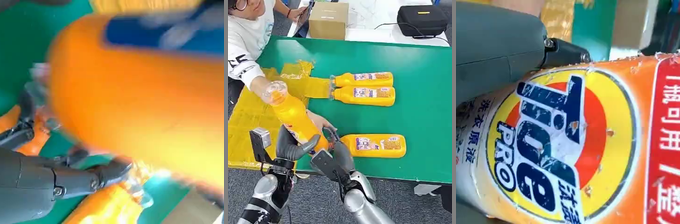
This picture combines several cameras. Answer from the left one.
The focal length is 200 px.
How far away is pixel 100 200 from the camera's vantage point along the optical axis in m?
0.37

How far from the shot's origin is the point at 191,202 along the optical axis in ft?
2.41

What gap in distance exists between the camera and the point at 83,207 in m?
0.36

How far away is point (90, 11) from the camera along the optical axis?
280 mm

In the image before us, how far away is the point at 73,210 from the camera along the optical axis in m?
0.37
